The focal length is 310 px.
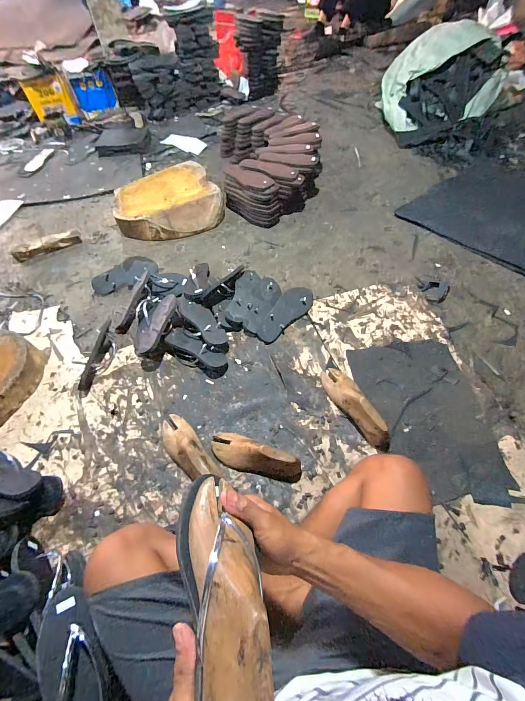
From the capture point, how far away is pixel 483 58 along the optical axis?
1.39 m

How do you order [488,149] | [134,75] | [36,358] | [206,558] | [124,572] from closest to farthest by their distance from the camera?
[206,558] < [124,572] < [36,358] < [488,149] < [134,75]

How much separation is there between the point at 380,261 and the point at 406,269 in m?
0.10

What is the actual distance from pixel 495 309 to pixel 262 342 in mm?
747

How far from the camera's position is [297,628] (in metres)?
0.51

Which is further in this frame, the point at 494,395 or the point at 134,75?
the point at 134,75

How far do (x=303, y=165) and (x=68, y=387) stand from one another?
1212 mm

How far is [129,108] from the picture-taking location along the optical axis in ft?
5.99

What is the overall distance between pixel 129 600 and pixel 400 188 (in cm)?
164.3

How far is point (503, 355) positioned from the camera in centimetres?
92.1

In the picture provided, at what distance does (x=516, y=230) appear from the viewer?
1229mm

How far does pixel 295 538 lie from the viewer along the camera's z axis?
0.39 m

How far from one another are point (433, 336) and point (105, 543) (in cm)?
95.2

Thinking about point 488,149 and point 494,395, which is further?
point 488,149

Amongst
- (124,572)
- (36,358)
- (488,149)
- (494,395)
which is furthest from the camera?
(488,149)

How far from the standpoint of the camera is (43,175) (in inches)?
62.53

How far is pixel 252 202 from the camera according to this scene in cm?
128.1

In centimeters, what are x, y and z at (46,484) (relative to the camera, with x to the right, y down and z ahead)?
(-51.5, 31.9, 73.4)

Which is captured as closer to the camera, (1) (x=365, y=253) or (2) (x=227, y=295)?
(2) (x=227, y=295)

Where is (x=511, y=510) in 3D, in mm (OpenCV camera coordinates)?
(557, 356, 687)

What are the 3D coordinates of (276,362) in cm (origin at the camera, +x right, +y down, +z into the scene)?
(4.3, 3.7, 94.1)

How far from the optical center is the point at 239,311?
3.320 ft

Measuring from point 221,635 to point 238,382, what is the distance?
26.12 inches
